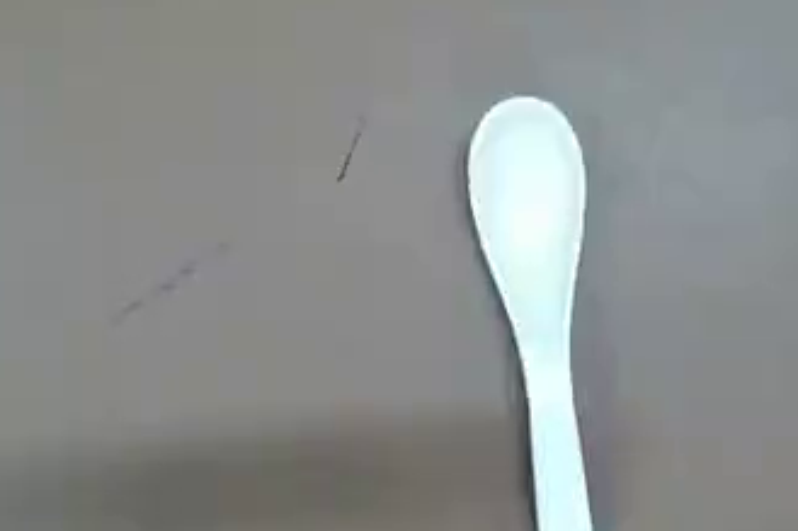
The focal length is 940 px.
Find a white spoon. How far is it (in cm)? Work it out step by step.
Position in the image: (525, 151)
Edge pixels: (524, 97), (534, 495)
Size in the image = sqrt((534 - 524)^2 + (495 - 97)^2) = 398 px
Actual size ≈ 12.8 cm
Depth = focal length * actual size / size in the image = 940 * 12.8 / 398 = 30.2 cm
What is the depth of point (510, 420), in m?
0.311
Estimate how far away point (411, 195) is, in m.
0.306
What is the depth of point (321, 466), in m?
0.312
